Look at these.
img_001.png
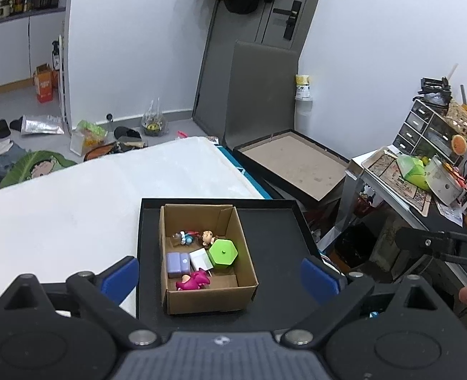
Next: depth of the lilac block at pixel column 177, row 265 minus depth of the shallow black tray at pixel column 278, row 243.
Approximately -0.159 m

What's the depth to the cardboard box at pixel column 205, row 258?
Approximately 0.534 m

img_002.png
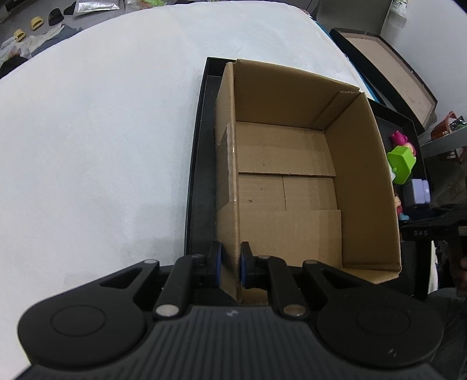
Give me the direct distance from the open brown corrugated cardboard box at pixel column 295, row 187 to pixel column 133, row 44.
Approximately 0.339 m

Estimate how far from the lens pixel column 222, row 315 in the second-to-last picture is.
Approximately 0.475 m

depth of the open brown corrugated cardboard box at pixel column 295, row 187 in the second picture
Approximately 0.238 m

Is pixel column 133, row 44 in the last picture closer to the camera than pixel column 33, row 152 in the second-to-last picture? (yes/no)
Yes

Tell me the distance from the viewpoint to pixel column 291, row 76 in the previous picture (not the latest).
Approximately 1.111 m

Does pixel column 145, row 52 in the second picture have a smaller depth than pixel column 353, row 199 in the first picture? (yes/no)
Yes

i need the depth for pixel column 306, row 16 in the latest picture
Approximately 0.380 m

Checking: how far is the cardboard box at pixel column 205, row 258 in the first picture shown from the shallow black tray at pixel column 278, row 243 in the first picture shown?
Approximately 0.202 m

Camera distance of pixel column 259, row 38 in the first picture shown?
Approximately 1.288 m

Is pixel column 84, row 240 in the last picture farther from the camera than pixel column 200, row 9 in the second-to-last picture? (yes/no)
No

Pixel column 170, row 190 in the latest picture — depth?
Approximately 0.231 m

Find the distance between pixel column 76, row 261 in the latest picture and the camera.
Approximately 0.189 m

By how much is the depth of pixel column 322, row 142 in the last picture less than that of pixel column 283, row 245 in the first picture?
0.389 m

